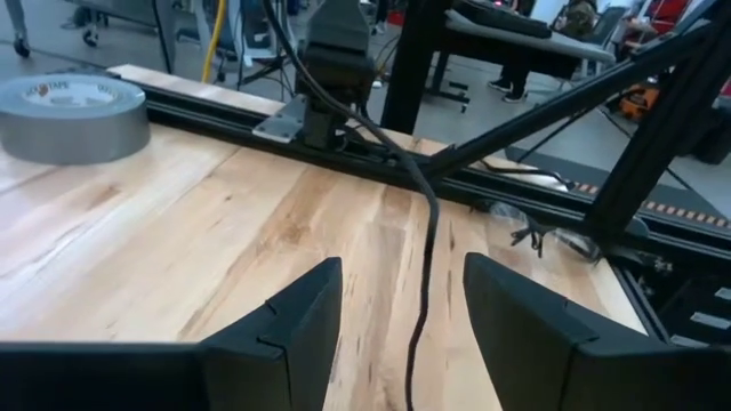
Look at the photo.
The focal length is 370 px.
Query: How far must the fingertips go to be at the spool at (74, 123)? Roughly is fine. Reply in plain English.
Result: The spool at (74, 123) sits 40 cm from the gripper's fingertips.
